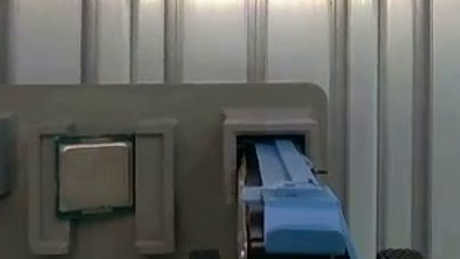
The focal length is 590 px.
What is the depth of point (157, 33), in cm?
28.4
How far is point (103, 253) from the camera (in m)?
0.271
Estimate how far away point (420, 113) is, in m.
0.287
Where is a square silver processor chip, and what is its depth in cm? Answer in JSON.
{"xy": [96, 177], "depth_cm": 26.4}
